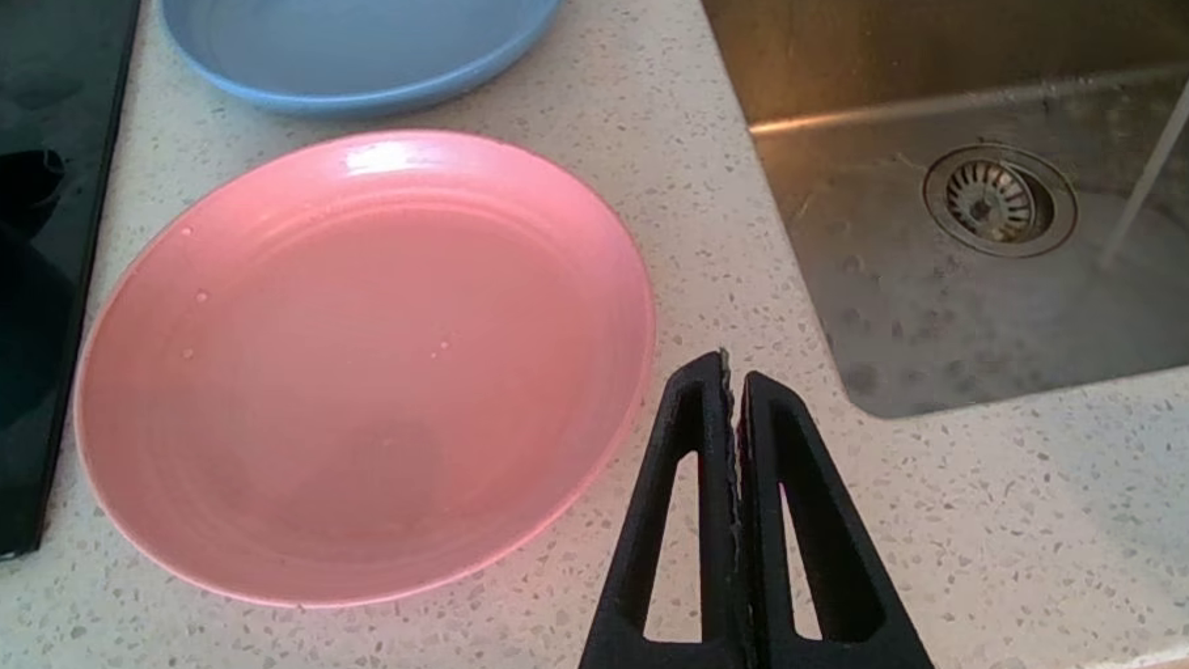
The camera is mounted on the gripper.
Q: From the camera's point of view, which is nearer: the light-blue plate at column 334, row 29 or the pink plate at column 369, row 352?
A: The pink plate
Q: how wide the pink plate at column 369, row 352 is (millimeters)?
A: 197 mm
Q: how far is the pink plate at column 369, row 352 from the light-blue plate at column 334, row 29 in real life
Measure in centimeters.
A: 20.8 cm
